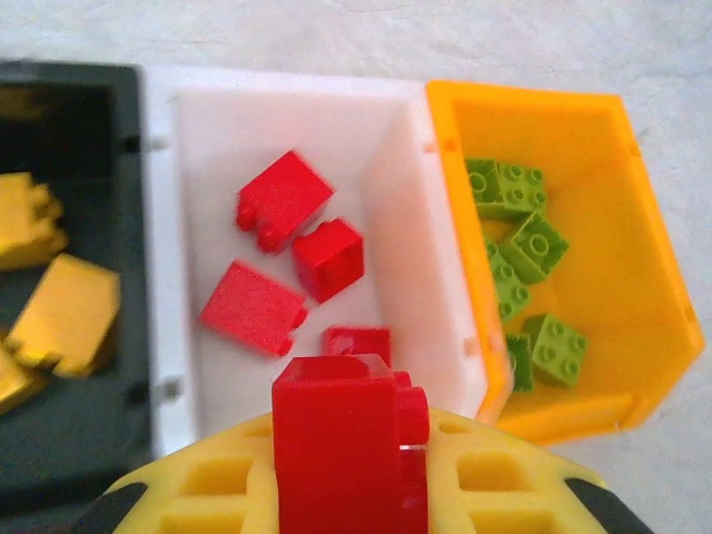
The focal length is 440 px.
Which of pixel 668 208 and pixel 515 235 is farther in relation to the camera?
pixel 668 208

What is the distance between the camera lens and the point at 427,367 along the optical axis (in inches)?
7.82

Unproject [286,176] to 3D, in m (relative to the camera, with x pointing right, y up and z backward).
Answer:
(-0.032, 0.046, -0.220)

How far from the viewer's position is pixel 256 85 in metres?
0.18

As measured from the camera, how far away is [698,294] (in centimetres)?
32.1

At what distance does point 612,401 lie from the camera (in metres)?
0.22

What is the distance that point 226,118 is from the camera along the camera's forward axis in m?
0.19

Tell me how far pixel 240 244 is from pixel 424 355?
11.3cm

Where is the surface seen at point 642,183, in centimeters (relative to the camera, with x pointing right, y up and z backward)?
(15.2, 4.4, -22.5)

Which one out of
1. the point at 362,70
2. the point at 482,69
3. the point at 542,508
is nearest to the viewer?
the point at 542,508

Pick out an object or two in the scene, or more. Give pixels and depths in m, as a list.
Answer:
- small red plastic brick [339,445]: 0.057 m
- milky white plastic bin [395,167]: 0.213 m

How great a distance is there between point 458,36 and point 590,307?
0.22 meters

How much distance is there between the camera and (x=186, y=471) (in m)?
0.07

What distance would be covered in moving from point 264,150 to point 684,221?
32.7 cm

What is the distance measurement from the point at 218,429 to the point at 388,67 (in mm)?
250

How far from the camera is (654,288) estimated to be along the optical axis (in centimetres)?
21.9

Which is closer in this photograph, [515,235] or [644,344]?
[644,344]

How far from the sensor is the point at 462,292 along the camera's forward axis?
17.8 centimetres
